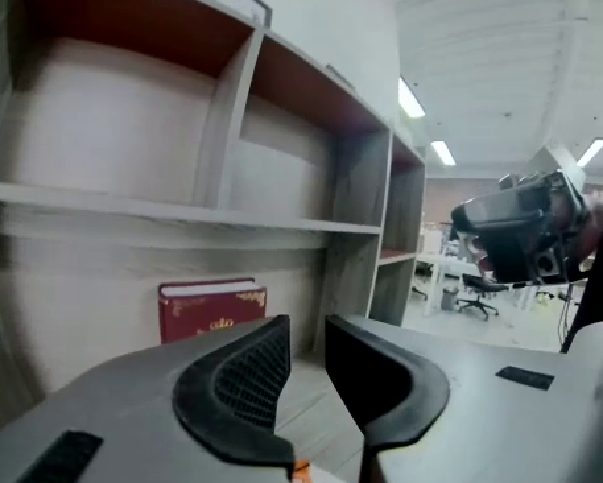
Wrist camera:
Query: I'd like the distance from the camera to the spot at pixel (226, 305). A rough figure will do. Say it as you would aloud.
Result: two hundred eighty-six millimetres
Query: The spot at pixel (228, 246) and the spot at pixel (408, 102): which one is nearer to the camera?
Result: the spot at pixel (228, 246)
Query: is the spot at pixel (347, 49) further away than 300 millimetres from cam
Result: yes
Query: Distance of the spot at pixel (205, 276) from the lens? A rough figure will do. Say it as you would aloud.
Result: three hundred three millimetres
Query: Tell me if the spot at pixel (475, 127) is beyond 1000 millimetres from the camera.
Result: yes
Query: distance the spot at pixel (239, 276) and the spot at pixel (475, 127)
A rough figure will do. Say it as you would aloud.
Result: four thousand one hundred thirty-seven millimetres
Query: Estimate depth: the spot at pixel (239, 276). A rough figure will do. Say it as you would aloud.
Result: three hundred forty-four millimetres
